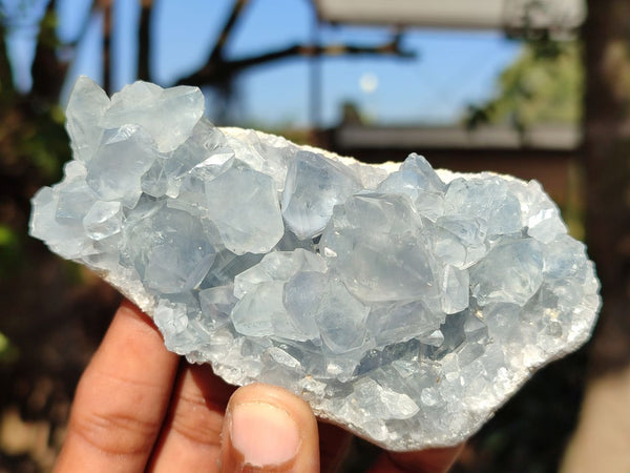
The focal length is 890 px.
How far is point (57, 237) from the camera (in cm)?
19.4
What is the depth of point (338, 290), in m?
0.18
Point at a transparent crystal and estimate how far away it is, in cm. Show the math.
Pixel: (320, 263)
Edges: (64, 179), (576, 347)
Size in the image = sqrt((576 - 64)^2 + (347 - 179)^2) = 539 px
Actual size ≈ 11.3 cm
Depth = focal length * actual size / size in the image = 890 * 11.3 / 539 = 18.7 cm
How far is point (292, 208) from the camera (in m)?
0.18
